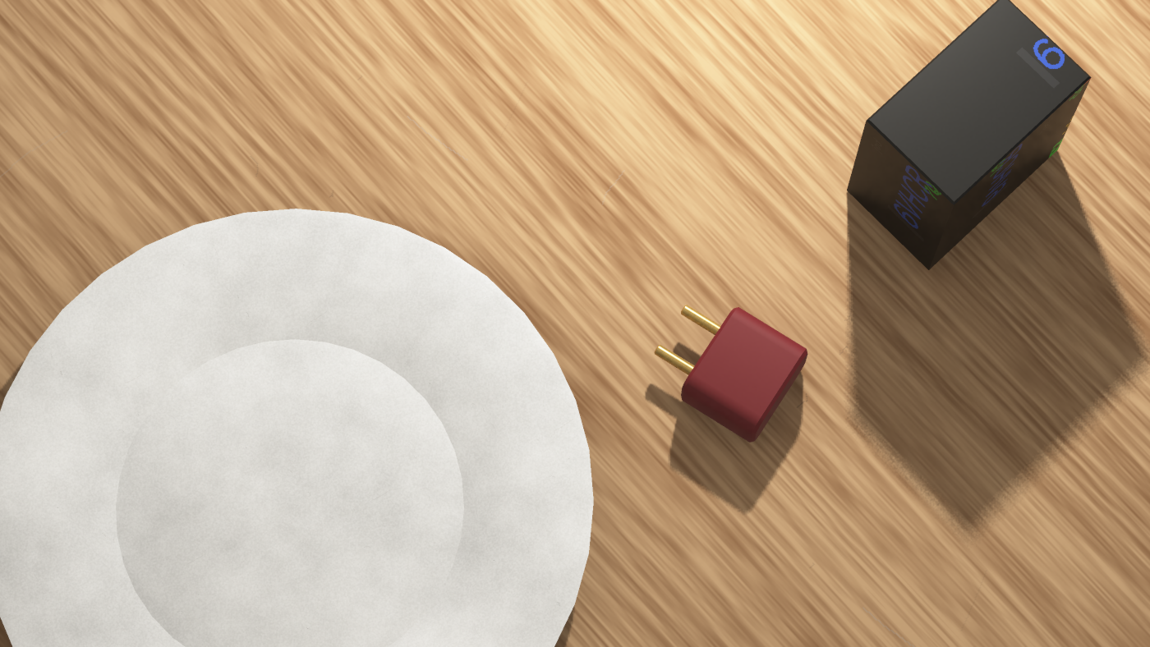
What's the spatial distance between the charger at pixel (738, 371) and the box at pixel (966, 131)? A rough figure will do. 126 millimeters
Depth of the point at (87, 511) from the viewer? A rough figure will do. 1198 millimeters
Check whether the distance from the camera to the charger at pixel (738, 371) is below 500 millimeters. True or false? False
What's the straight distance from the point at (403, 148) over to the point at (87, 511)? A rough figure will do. 189 millimeters
